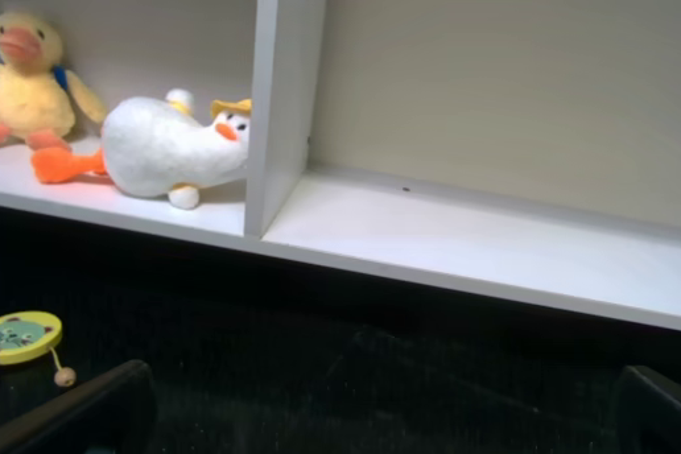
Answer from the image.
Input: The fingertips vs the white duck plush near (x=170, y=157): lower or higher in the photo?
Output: Lower.
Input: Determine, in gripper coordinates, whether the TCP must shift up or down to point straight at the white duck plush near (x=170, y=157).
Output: Down.
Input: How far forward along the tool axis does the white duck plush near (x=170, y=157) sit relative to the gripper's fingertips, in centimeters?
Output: About 23.0 centimeters.
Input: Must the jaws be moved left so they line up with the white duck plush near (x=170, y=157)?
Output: Yes.
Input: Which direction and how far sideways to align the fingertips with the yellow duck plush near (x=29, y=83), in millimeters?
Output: Left by 298 millimeters.
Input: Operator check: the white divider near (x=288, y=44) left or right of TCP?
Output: Left.
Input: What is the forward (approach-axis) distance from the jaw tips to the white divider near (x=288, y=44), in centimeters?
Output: About 24.4 centimeters.
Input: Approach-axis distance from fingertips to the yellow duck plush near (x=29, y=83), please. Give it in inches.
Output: About 12.6 inches.
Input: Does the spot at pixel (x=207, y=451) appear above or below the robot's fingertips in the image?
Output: Below.
